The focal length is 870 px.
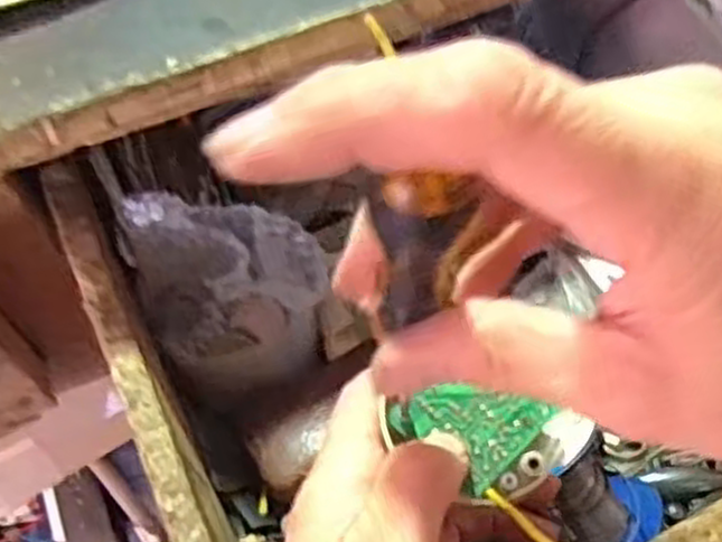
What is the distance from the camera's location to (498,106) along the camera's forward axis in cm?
14.4

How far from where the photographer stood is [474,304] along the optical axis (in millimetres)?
199

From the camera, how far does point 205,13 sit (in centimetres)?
35.5

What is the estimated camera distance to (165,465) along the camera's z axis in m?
0.344

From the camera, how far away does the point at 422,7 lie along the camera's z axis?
0.361m

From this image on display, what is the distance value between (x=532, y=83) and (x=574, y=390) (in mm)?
73

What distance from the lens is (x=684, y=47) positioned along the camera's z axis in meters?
0.481

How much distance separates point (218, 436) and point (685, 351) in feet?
1.056

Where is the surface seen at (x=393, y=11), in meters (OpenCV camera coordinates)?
(0.014, -0.101, 0.354)

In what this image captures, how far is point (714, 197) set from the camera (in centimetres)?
15.5

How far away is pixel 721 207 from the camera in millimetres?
156

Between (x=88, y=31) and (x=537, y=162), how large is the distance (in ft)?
0.833

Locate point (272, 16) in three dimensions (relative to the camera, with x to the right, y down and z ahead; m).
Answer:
(-0.032, -0.097, 0.350)

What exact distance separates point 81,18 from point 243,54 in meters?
0.068

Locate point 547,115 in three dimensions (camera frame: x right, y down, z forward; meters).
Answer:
(0.032, -0.026, 0.146)

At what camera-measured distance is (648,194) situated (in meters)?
0.153
